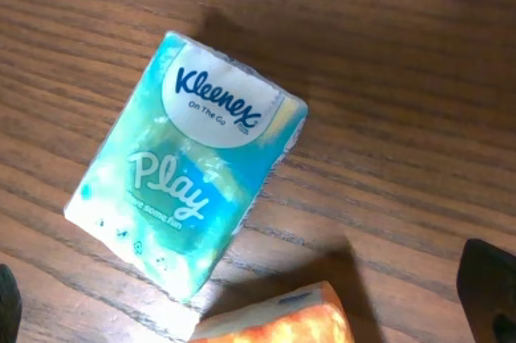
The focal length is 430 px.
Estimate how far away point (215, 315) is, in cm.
15.9
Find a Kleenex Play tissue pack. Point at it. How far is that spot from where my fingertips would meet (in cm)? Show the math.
Where the fingertips would meet: at (224, 292), depth ≈ 9.5 cm
Kleenex Play tissue pack: at (204, 134), depth ≈ 13.1 cm
Forward = object depth − fingertip depth = 13.1 − 9.5 = 3.6 cm
Right of the fingertips ≈ -0.6 cm
Down from the fingertips ≈ -3.5 cm
Total distance = √(forward² + right² + down²) = √(3.6² + (-0.6)² + (-3.5)²) = 5.1 cm
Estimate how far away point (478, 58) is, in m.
0.145
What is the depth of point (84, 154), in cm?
17.2
